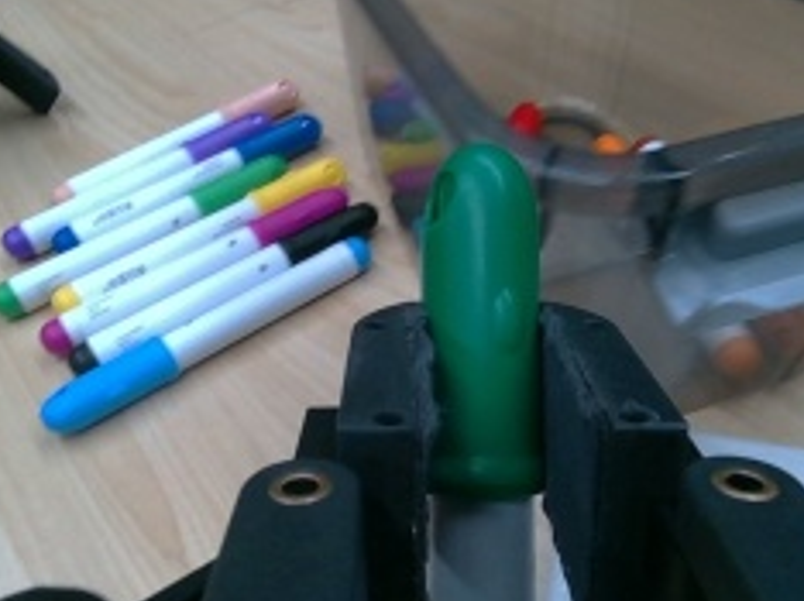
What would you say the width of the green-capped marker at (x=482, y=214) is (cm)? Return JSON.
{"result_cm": 1.4}
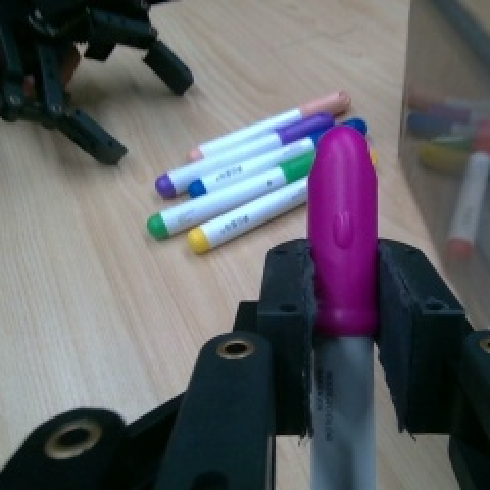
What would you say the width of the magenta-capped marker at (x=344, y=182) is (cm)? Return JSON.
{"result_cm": 1.7}
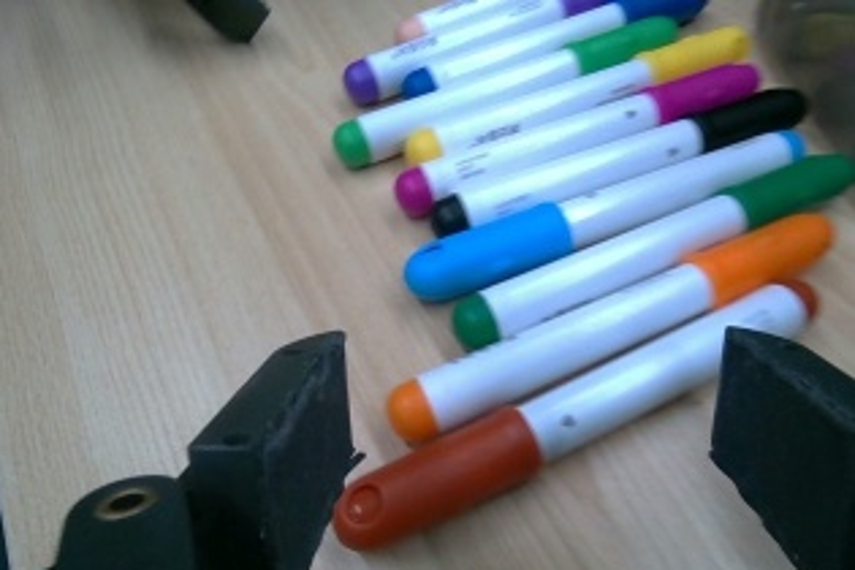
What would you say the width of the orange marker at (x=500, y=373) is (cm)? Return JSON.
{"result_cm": 1.4}
